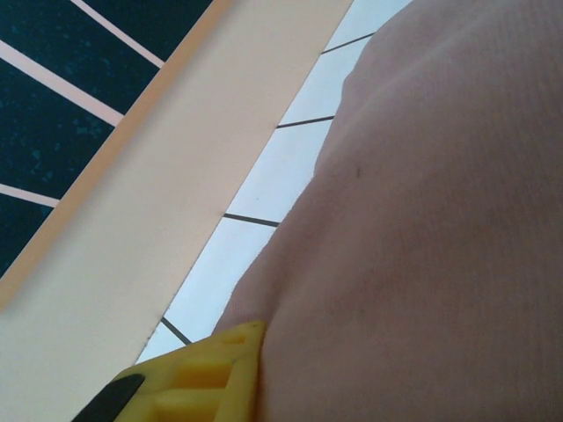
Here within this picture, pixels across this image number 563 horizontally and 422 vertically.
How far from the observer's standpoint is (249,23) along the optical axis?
30.7 cm

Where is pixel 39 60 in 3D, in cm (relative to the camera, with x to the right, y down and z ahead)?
(-15.3, -9.7, 21.9)

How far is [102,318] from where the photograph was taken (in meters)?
0.25

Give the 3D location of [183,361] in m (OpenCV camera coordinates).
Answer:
(-0.019, 0.030, 0.070)

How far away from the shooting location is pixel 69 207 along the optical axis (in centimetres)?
23.5

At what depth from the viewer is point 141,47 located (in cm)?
25.4

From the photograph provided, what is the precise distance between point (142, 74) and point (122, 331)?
193 mm

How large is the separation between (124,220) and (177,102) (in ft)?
0.33

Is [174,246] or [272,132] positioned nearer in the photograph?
[174,246]

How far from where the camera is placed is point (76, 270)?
240 mm

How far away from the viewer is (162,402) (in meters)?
0.06

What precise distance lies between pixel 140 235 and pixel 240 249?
0.08 m

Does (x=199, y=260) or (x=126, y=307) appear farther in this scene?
(x=199, y=260)

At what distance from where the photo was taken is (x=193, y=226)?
0.952 ft

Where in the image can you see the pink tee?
(422, 246)

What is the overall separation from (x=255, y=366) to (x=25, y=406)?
249mm

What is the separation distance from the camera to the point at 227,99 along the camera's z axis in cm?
30.0
